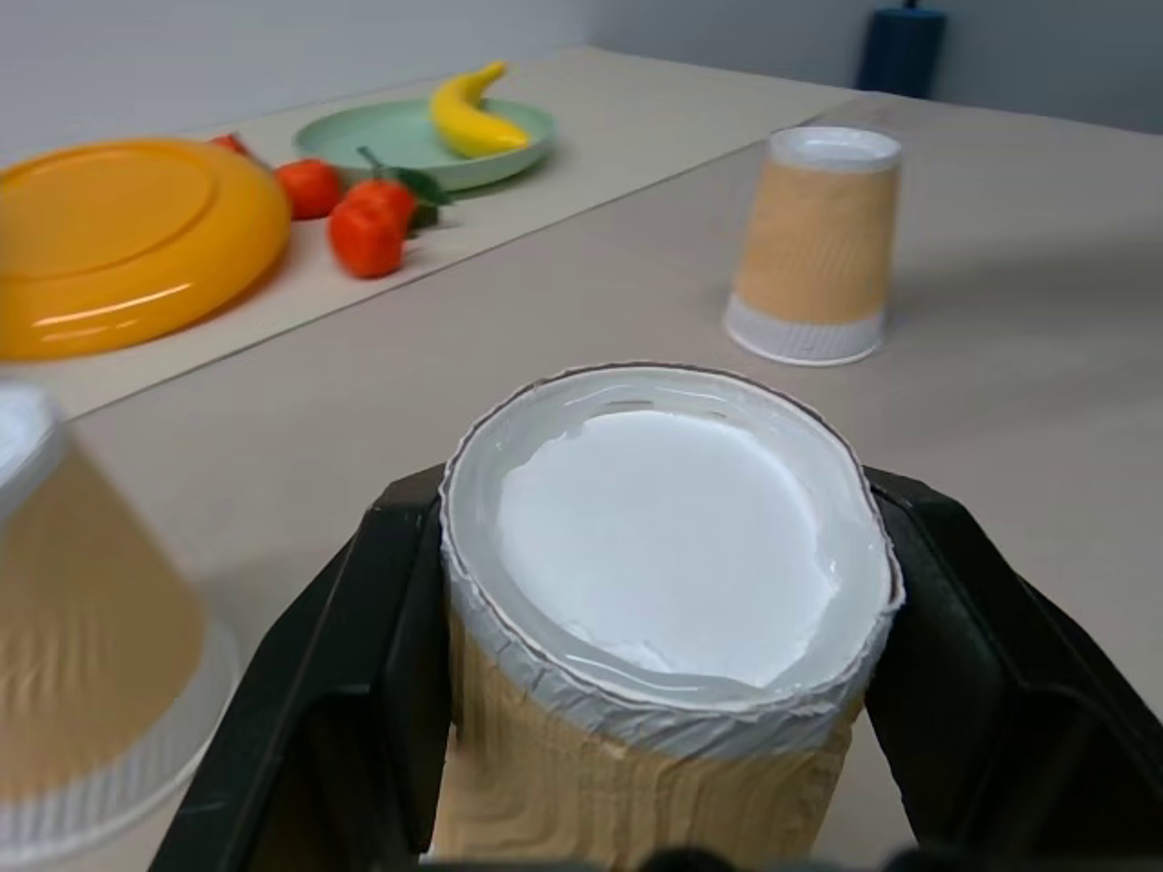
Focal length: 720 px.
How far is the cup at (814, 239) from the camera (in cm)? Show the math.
Real size ≈ 9.9 cm
Edge pixels: (799, 364), (828, 128)
Apparent size = sqrt((828 - 799)^2 + (364 - 128)^2) = 238 px
Depth = focal length * real size / apparent size = 720 * 9.9 / 238 = 29.9 cm
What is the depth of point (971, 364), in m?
0.306
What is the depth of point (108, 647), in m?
0.146
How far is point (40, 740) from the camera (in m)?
0.142
